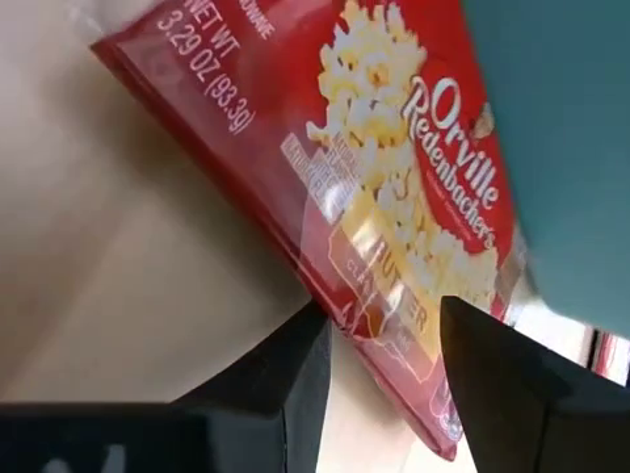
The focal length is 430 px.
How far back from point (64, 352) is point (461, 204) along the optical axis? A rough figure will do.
2 in.
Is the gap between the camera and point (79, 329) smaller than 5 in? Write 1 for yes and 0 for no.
1
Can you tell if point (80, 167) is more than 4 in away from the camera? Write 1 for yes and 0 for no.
0
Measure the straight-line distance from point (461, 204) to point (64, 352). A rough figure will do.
4 in.
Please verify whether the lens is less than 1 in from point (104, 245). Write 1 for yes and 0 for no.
0
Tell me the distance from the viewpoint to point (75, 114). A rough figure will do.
3 in.
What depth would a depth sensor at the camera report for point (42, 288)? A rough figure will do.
3 in.
